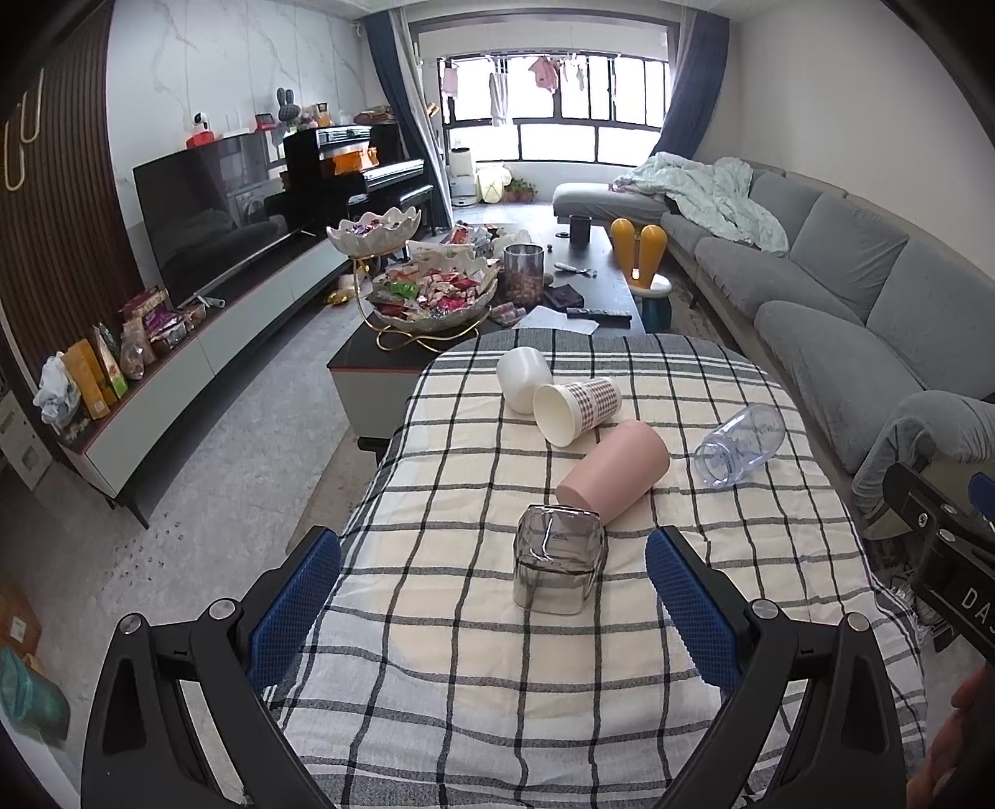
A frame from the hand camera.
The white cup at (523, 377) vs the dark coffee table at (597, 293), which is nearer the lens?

the white cup

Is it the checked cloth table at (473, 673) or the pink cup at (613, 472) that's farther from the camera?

the pink cup

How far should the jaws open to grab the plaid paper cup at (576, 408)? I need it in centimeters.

6.2 centimeters

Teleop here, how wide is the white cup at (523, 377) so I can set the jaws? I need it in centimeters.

6.4 centimeters

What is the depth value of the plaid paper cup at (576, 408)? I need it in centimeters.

40.8 centimeters

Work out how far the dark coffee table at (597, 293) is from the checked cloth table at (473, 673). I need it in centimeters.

95.2 centimeters

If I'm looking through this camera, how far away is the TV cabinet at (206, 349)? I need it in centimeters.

117.4 centimeters

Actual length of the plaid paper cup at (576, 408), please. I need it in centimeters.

10.8 centimeters

